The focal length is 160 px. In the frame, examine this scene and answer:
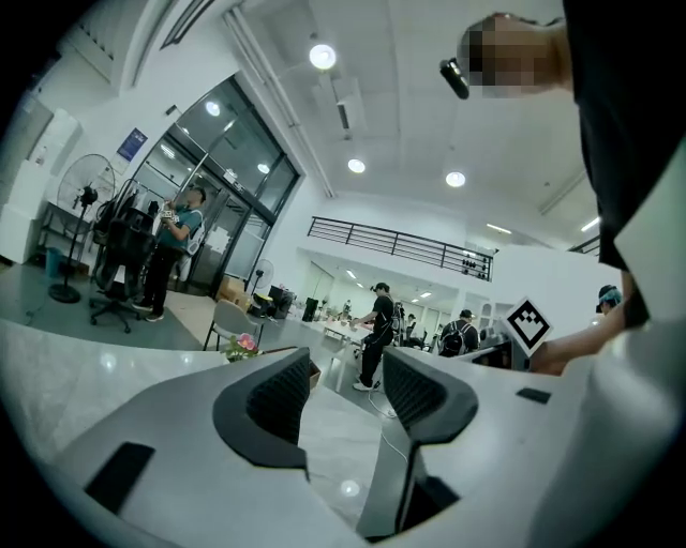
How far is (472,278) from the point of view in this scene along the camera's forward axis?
4.042 metres

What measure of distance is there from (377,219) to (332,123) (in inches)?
131.36

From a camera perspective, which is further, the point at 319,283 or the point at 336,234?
the point at 319,283

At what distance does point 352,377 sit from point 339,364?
458 mm

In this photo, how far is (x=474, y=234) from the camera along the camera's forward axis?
17.274ft

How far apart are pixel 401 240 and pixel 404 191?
1959 millimetres

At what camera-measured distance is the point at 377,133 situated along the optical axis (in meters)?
3.725

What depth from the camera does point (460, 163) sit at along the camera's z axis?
3.609 m

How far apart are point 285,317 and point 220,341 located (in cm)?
299.5

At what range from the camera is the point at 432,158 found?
3905 millimetres

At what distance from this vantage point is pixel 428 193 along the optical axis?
196.26 inches

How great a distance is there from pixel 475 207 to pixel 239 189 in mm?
7091

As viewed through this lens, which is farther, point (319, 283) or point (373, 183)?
point (319, 283)

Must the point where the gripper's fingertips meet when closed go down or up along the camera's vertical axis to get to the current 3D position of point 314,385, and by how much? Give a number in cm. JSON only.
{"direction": "down", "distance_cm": 41.8}

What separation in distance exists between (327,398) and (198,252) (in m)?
3.863

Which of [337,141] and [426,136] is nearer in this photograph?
[426,136]

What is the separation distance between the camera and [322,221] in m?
5.790

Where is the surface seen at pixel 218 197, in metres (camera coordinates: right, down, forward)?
(-2.805, -1.602, 2.767)

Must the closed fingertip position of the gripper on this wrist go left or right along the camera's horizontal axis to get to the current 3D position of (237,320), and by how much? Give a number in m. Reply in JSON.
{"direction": "left", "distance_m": 0.955}

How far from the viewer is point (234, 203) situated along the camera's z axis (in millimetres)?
3204

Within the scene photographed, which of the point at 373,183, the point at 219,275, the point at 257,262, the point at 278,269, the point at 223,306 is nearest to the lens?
the point at 223,306

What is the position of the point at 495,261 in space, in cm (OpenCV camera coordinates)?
(427.8, -27.8, 372.5)

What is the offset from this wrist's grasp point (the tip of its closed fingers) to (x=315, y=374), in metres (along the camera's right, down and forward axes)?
(-0.140, 0.370, 0.483)

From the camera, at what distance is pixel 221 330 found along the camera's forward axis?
1.224m

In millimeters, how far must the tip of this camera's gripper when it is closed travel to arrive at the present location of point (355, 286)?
6659

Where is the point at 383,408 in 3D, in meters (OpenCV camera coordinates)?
(0.437, 1.708, 1.630)

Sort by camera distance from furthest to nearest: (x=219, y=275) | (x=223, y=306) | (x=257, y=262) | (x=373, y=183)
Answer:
(x=373, y=183)
(x=257, y=262)
(x=219, y=275)
(x=223, y=306)
